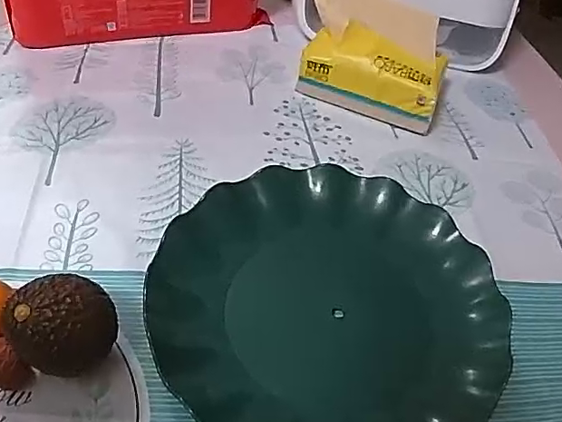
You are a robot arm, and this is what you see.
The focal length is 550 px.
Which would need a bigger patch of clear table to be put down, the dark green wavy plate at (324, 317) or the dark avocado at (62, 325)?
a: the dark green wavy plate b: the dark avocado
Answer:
a
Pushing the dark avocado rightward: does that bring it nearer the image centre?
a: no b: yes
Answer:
b
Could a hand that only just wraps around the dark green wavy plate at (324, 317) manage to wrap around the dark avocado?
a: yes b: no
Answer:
a
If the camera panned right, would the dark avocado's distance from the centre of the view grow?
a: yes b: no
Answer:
a
